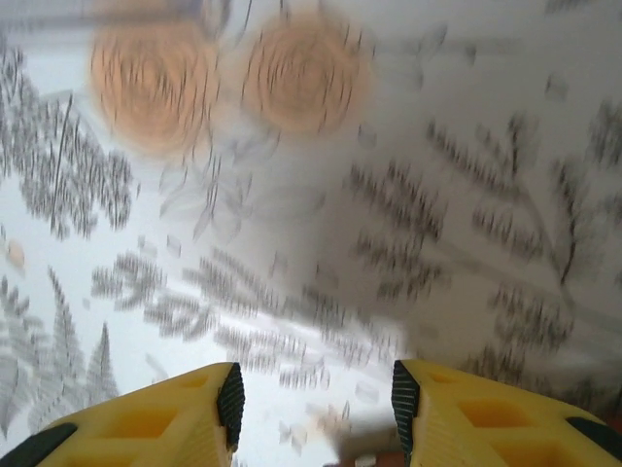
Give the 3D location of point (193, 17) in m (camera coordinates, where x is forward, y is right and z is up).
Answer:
(0.090, -0.029, 0.052)

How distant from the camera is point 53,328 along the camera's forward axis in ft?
0.474

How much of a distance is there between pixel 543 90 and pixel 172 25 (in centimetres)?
8.5

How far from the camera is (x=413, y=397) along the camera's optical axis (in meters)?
0.078

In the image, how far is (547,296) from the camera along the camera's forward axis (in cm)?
8.4

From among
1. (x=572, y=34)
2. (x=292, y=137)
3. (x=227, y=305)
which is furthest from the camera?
(x=227, y=305)

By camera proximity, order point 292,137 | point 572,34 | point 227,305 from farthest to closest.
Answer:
point 227,305
point 292,137
point 572,34

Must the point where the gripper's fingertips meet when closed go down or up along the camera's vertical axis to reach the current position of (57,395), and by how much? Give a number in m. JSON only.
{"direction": "down", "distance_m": 0.032}

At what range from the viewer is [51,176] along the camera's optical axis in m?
0.121

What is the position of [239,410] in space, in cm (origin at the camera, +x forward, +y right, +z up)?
(9.2, -1.8, -4.3)

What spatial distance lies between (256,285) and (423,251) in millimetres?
47

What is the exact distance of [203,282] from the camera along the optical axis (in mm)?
114

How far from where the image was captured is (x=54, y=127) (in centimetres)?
11.5

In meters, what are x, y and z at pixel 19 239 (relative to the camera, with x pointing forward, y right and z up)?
(0.135, -0.106, -0.002)

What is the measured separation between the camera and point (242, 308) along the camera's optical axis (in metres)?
0.112

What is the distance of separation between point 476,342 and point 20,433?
207 mm

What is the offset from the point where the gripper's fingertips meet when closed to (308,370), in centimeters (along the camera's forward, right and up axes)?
(1.8, -0.3, -0.5)

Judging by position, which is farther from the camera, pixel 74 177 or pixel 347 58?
pixel 74 177

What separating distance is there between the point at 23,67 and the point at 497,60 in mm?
129

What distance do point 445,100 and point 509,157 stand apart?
18 mm

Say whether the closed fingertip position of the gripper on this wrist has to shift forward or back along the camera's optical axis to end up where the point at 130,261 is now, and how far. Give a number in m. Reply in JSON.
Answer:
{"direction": "forward", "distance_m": 0.028}

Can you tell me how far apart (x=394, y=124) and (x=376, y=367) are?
64mm

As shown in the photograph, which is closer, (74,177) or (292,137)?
(292,137)

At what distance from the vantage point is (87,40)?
4.00 inches

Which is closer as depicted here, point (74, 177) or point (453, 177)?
point (453, 177)

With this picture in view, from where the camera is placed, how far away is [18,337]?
0.154 meters

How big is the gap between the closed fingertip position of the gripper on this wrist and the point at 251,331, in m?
0.029
